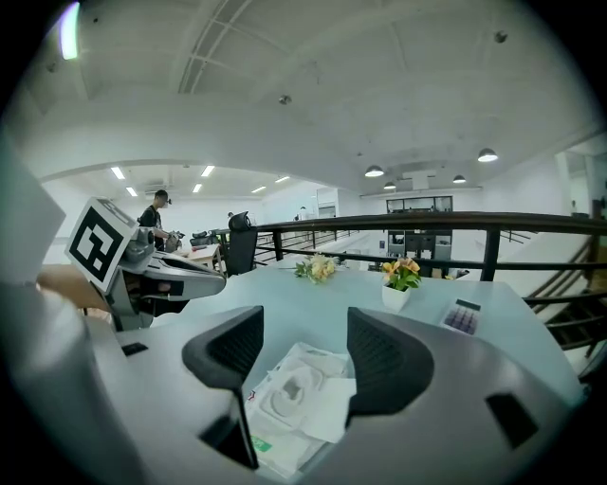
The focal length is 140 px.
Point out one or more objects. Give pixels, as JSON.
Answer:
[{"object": "pack", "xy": [288, 403]}]

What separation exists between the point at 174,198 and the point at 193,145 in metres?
3.655

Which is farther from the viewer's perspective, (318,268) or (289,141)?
(289,141)

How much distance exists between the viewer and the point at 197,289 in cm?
14.2

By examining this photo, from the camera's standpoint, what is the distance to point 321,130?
3.061 meters

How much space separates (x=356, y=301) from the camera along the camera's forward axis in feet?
1.348

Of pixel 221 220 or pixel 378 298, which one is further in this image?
pixel 221 220

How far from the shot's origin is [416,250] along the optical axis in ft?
18.665

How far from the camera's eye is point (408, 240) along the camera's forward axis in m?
5.936

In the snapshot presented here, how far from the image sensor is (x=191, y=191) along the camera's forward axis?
4.262 metres

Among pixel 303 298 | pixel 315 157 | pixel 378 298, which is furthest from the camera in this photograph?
pixel 315 157

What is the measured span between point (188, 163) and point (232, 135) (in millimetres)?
888

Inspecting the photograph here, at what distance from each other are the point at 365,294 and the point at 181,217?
5901mm

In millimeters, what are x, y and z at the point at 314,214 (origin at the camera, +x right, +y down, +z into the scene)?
(351, -914, 5289)

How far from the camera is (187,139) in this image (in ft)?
5.075

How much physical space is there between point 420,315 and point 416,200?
263.81 inches

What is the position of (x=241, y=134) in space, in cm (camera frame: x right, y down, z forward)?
(-114.2, -187.2, 212.0)

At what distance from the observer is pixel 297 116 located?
2.592 metres
